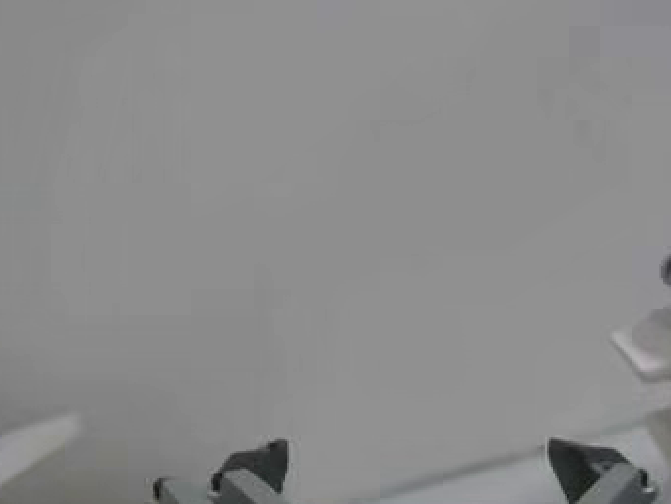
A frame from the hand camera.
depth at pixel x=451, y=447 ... 69.8 centimeters
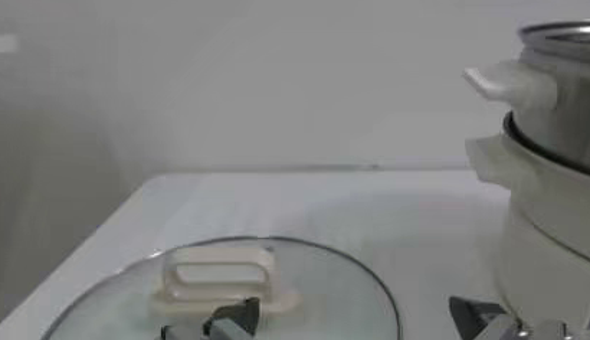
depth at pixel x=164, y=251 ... 51.5 centimeters
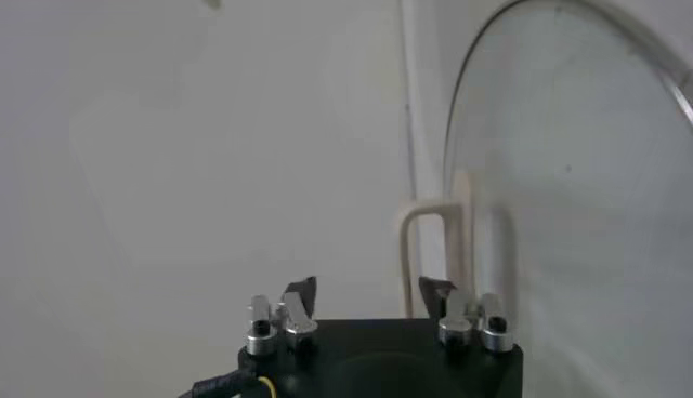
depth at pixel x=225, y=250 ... 58.3 centimeters
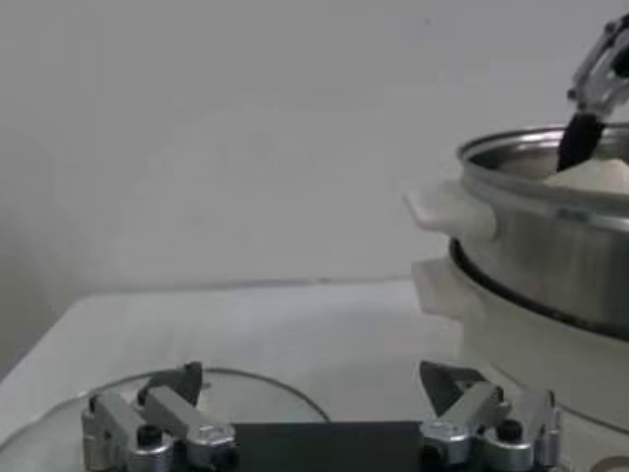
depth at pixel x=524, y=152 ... 46.5 centimeters
